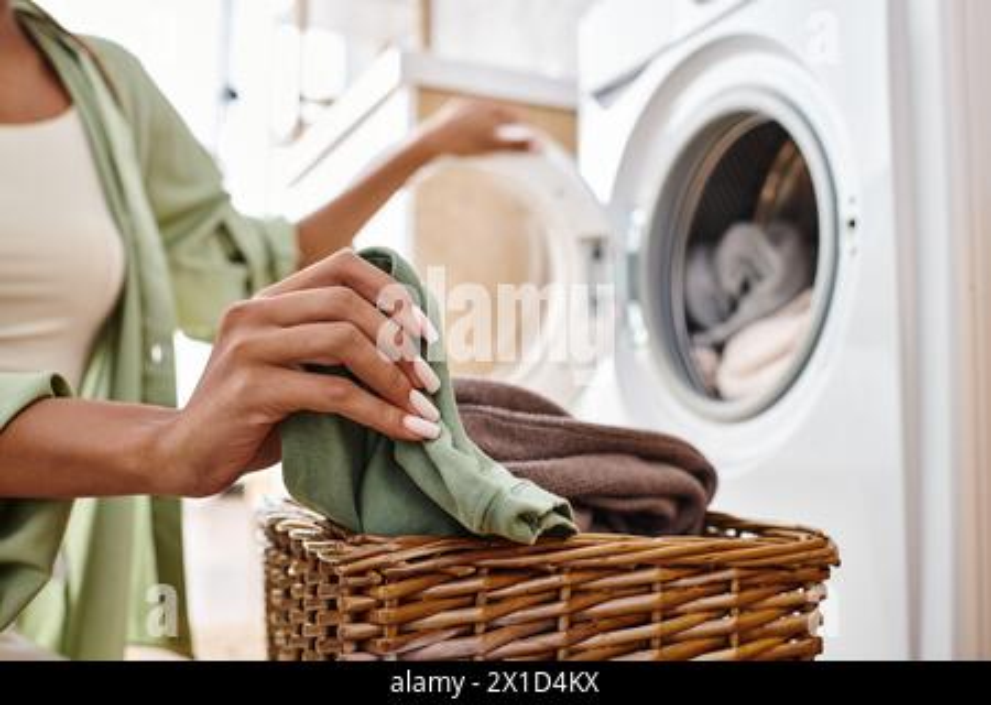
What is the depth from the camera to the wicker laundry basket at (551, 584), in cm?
48.8
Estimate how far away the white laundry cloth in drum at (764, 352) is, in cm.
95.9
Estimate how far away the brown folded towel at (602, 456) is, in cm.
60.5
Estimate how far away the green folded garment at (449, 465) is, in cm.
49.0
